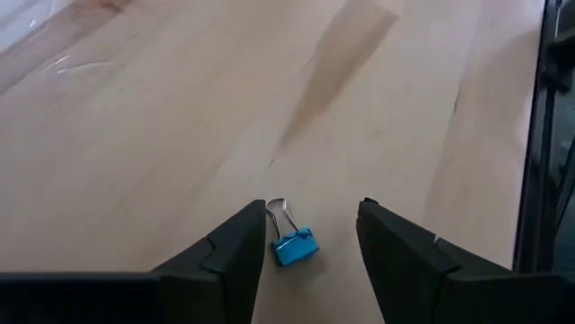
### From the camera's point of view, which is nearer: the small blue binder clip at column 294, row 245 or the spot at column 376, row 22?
the small blue binder clip at column 294, row 245

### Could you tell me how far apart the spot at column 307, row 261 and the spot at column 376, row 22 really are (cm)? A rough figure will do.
I get 14 cm.

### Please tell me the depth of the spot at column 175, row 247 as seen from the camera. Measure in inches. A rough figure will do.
Depth: 4 in.

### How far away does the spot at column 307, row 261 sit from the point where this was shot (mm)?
Its depth is about 113 mm.

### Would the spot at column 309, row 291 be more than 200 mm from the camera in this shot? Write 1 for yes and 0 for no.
0

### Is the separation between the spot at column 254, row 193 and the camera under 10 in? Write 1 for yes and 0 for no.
1

